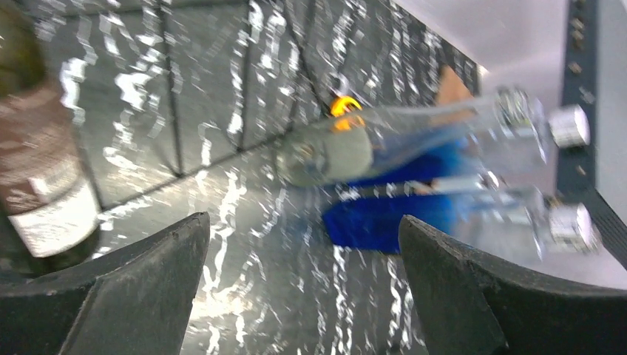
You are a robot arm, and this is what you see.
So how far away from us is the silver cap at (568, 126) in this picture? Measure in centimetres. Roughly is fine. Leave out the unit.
30

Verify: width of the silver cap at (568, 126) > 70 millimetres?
nope

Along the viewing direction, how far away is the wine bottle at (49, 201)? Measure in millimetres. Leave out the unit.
216

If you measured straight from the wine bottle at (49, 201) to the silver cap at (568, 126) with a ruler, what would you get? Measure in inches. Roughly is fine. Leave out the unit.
17

